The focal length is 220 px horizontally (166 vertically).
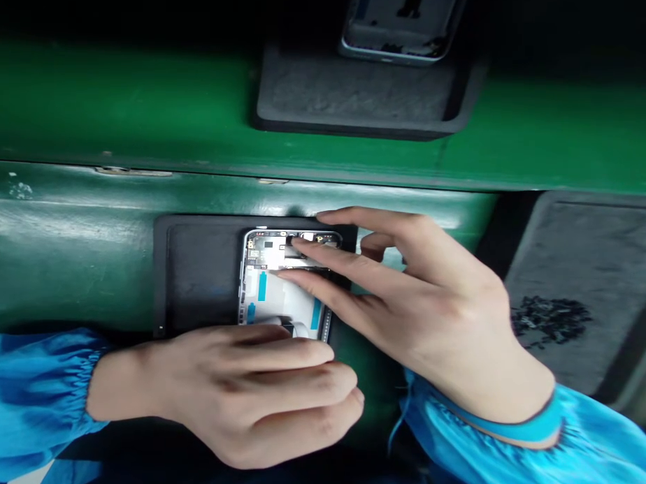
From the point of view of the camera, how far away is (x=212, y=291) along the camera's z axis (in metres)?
0.171

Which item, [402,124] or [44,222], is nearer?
[44,222]

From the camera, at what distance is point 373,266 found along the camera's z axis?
15.2 cm

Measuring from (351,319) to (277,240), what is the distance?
3.23 inches

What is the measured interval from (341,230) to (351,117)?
0.382 feet

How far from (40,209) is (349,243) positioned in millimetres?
256

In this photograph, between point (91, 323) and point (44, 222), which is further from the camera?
point (91, 323)

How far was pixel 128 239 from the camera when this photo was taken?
0.137 m

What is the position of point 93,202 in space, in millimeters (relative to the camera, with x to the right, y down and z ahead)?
(-171, -43, 116)

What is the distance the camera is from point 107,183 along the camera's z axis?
117mm

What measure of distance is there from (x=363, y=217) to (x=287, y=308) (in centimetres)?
11.7

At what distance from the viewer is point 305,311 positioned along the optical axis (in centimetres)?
20.9

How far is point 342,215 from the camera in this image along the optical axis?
162 millimetres

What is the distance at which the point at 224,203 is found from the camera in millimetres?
169

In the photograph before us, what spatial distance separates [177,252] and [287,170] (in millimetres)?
132

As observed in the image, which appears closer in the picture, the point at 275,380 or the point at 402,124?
the point at 275,380

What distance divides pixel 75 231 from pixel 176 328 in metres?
0.147

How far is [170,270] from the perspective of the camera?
0.150 m

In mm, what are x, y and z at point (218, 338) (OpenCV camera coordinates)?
(-61, 85, 132)

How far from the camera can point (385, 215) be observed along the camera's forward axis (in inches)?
6.01

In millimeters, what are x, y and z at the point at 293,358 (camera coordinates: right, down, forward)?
(-15, 83, 127)
